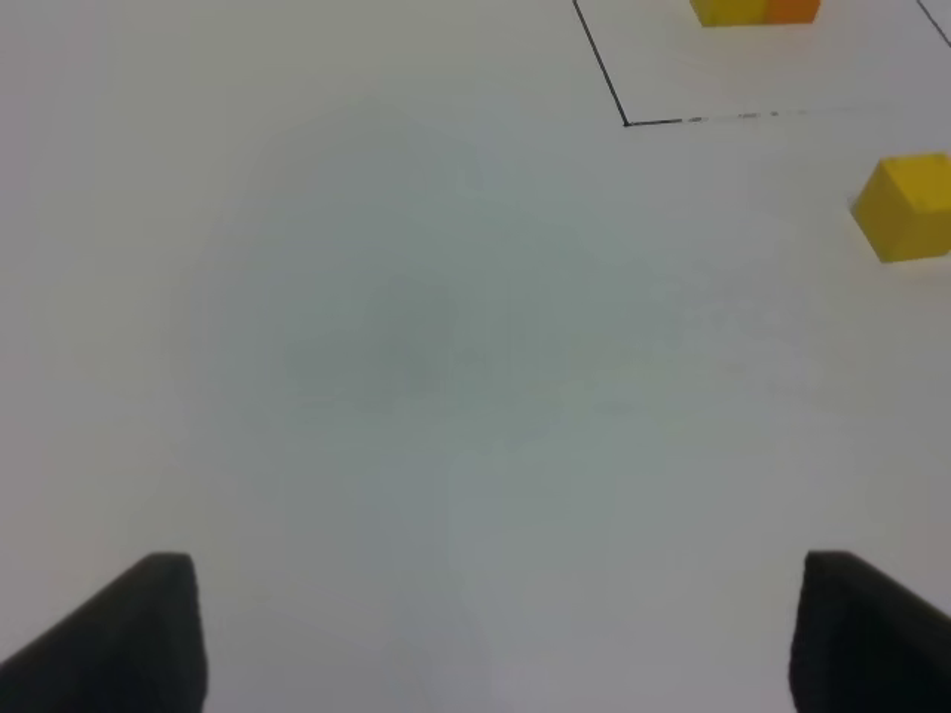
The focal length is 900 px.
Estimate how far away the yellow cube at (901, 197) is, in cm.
44.1
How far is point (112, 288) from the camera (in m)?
0.430
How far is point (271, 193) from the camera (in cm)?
46.9
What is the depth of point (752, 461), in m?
0.383
